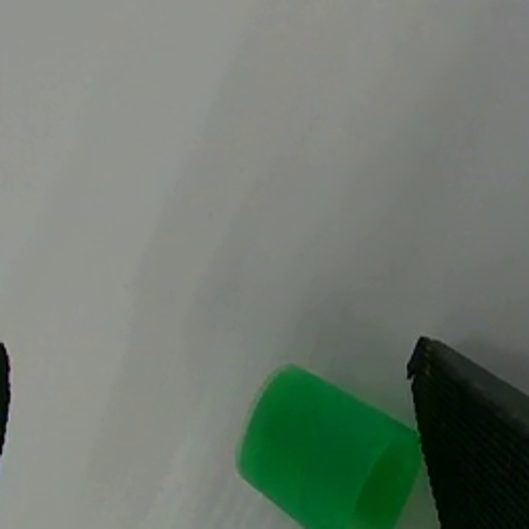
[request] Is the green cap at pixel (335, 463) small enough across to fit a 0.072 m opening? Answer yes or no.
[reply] Yes
